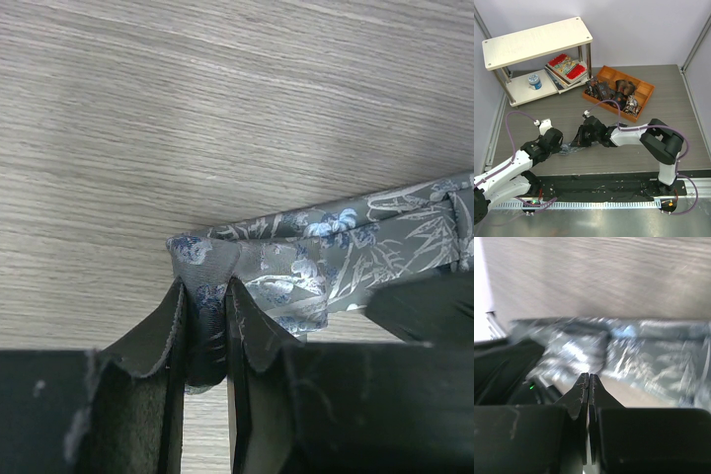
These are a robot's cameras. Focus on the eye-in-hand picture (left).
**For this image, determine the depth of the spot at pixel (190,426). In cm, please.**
Close to 21.1 cm.

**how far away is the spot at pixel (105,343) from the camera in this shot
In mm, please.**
The depth is 193 mm.

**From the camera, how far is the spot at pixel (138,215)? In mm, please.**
Roughly 186 mm.

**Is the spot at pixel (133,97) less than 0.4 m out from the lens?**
yes

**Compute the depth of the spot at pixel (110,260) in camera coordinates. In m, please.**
0.187 m.

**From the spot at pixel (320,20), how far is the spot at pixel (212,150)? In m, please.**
Looks like 0.082 m.

